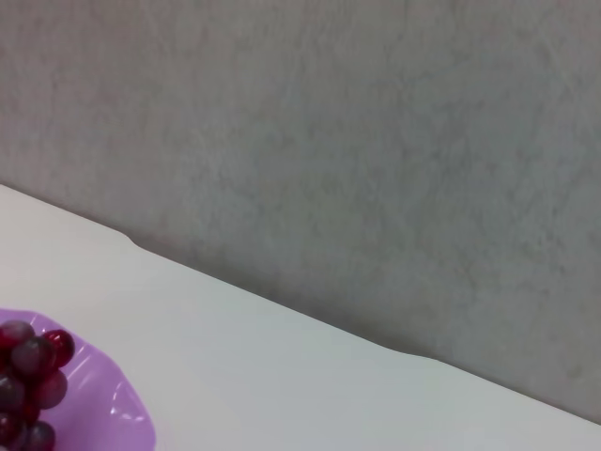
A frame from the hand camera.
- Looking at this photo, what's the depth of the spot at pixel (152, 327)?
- 19.3 inches
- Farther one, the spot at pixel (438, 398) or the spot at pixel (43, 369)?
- The spot at pixel (438, 398)
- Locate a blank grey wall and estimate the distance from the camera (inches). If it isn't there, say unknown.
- (377, 142), 23.0 inches
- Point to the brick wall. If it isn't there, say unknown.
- unknown
